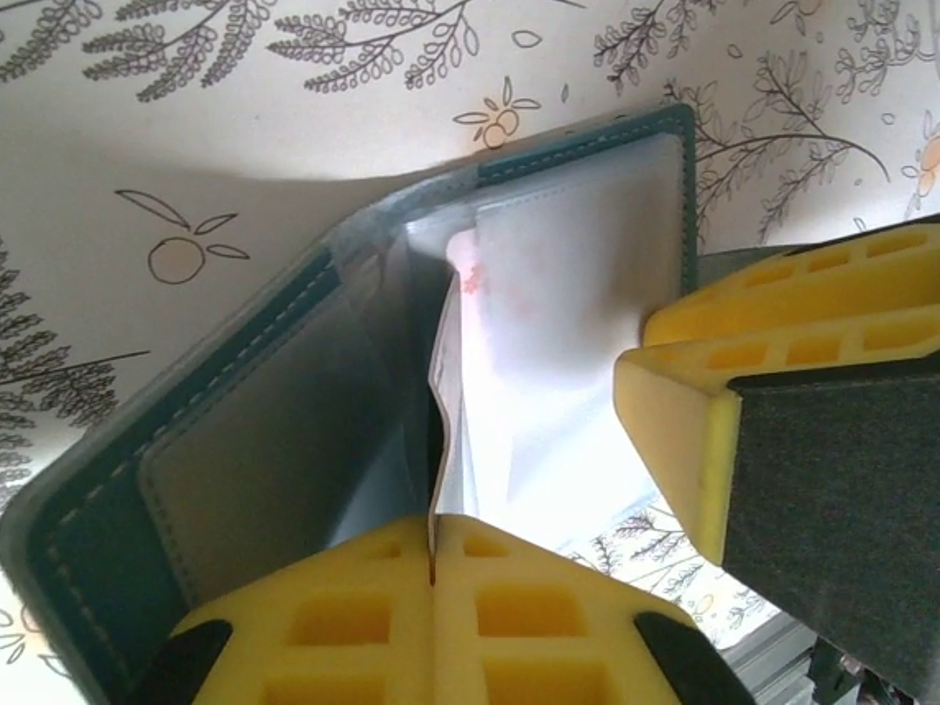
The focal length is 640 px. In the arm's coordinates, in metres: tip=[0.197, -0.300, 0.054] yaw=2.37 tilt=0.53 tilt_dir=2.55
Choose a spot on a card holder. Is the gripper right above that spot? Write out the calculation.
Card holder: at (288, 437)
Going straight down, the gripper lands at: (346, 447)
Gap right in the image ~ -0.012 m
Gap up in the image ~ 0.008 m
Image right, in the arm's axes = (cos(yaw), sin(yaw)) = (cos(2.37), sin(2.37)) = (-0.717, 0.697)
Image up, in the arm's axes = (-sin(yaw), cos(yaw)) = (-0.697, -0.717)
Move = gap right * image right + gap up * image up = -0.012 * (-0.717, 0.697) + 0.008 * (-0.697, -0.717) = (0.003, -0.014) m
New position = tip + move = (0.197, -0.300) + (0.003, -0.014) = (0.200, -0.314) m
Length of the move = sqrt(0.003**2 + (-0.014)**2) = 0.014 m
Lined up (within 0.02 m)? 0.014 < 0.02, so yes
